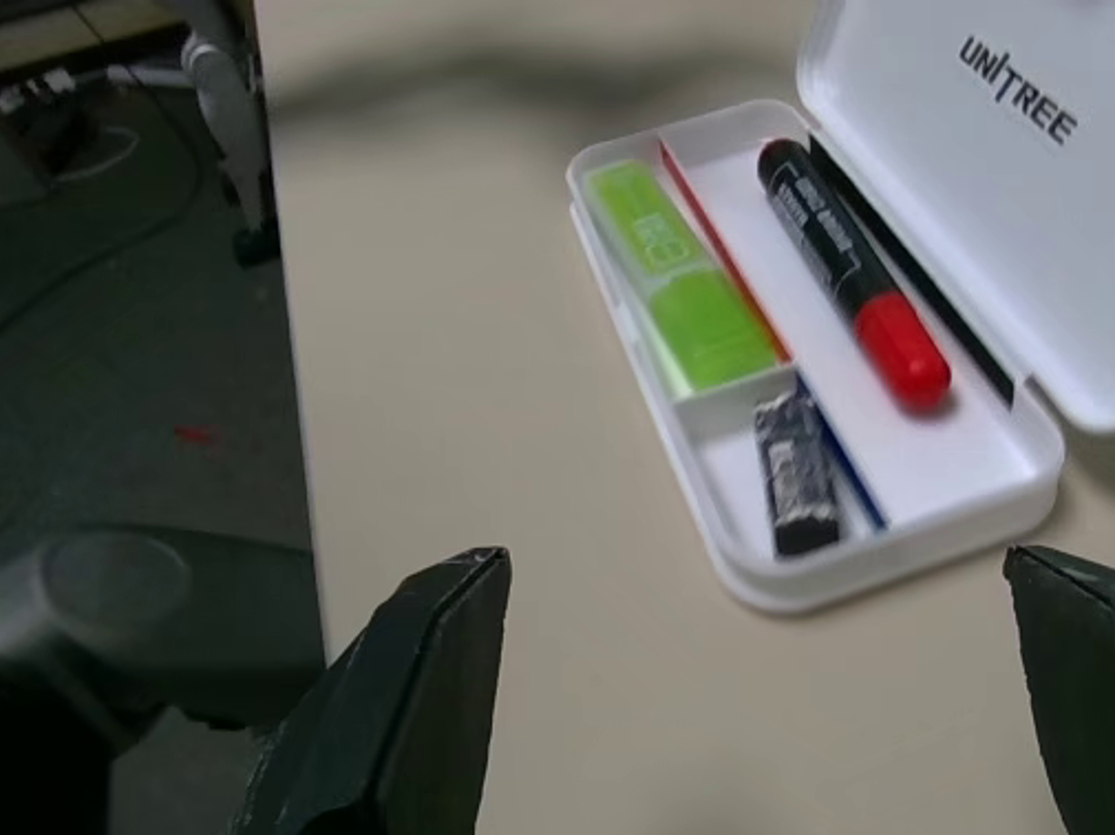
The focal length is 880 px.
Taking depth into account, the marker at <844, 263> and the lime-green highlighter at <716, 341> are 44 millimetres apart.
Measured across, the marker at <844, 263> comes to 17 millimetres.
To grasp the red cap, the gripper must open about 16 millimetres.
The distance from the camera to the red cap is 231 millimetres.
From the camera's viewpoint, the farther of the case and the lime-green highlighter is the lime-green highlighter.
